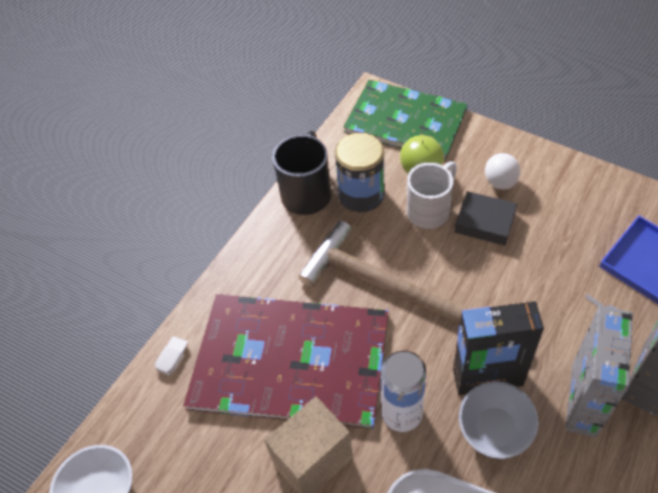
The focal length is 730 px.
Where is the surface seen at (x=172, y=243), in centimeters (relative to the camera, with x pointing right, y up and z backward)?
(-40.2, 0.9, -196.9)

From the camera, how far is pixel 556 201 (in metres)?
1.140

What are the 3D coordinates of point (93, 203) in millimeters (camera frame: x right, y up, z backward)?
(-631, 117, -2064)

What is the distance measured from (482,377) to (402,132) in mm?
473

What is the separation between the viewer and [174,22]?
249.0cm

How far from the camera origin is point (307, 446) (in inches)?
33.63

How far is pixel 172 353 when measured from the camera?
102.3 cm

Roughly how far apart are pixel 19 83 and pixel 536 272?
1.878 m

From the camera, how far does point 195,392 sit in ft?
3.237

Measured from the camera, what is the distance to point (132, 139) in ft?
7.189

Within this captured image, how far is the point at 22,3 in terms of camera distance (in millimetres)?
2585

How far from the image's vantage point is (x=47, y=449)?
1677 millimetres
